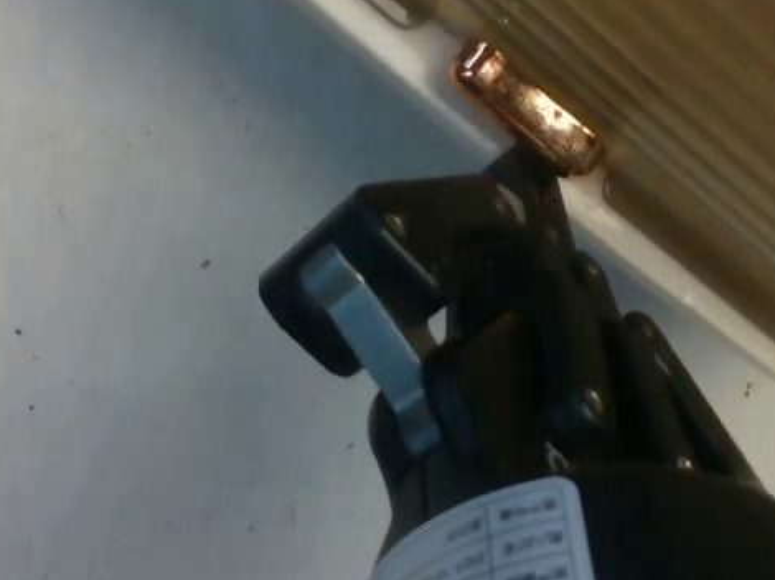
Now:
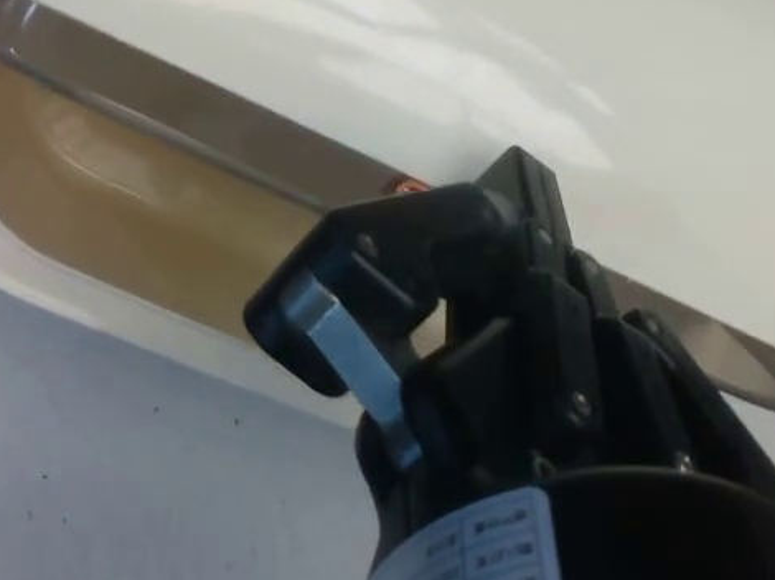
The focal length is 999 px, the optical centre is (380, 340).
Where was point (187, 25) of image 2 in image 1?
out of view
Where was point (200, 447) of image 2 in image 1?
[256, 333]
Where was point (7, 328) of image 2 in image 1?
[22, 83]
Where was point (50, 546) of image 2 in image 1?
out of view
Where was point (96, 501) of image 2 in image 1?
[86, 385]
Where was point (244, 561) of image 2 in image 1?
[276, 523]
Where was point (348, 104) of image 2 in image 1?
out of view
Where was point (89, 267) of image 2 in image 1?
out of view
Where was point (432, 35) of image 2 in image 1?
out of view
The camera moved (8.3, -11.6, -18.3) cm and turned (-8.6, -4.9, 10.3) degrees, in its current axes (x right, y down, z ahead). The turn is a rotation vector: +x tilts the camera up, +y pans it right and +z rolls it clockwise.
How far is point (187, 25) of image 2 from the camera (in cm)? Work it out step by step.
Match in image 1: out of view, so can't triangulate
Depth ≈ 25.1 cm
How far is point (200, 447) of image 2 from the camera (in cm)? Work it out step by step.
Match in image 1: (256, 333)
Lens distortion: small
Corrected for the turn = (256, 333) rotated by (8.6, 4.9, -10.3) degrees = (328, 198)
Shift in y = 198 - 447 = -249 px
Pixels from centre = 198 - 340 = -142 px
Depth = (focal length · move down - pixels from centre · move ahead) / shift = (999 · (-11.6) - (-142) · (-18.3)) / (-249) = (-11588.4 - 2598.6) / (-249) = -14187 / (-249) = 57.0 cm
